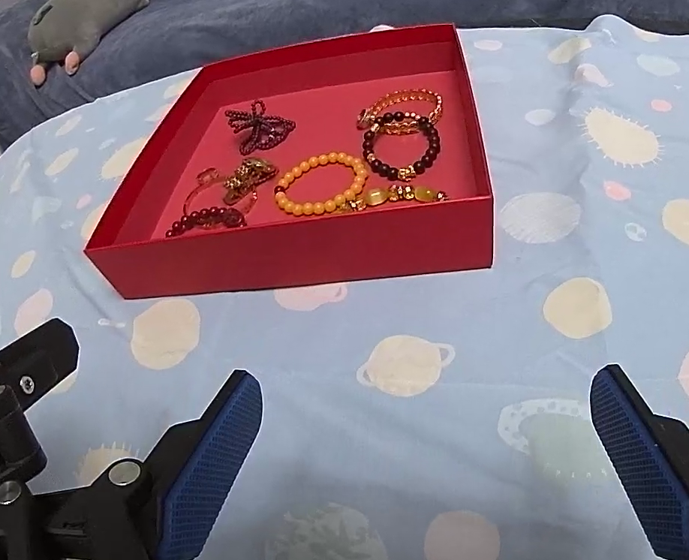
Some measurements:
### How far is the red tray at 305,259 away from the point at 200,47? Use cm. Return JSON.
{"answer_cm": 85.6}

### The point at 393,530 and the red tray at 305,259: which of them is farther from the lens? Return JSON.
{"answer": "red tray at 305,259"}

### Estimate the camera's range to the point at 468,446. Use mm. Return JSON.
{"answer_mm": 180}

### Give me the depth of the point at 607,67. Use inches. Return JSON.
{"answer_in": 13.0}

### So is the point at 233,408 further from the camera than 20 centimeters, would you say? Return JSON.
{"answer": false}

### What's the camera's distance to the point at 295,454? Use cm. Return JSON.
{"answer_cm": 19.7}

